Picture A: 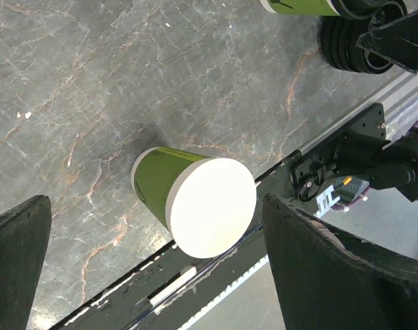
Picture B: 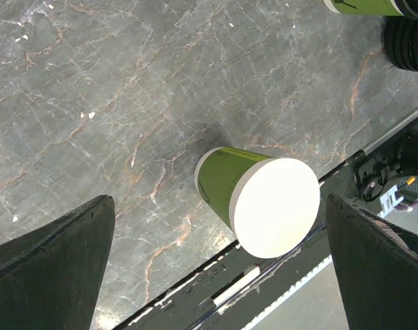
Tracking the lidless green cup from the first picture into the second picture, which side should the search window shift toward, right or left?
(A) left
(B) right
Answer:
B
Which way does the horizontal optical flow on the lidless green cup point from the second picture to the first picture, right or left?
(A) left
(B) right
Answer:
A
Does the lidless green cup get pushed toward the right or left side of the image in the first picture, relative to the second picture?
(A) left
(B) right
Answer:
A
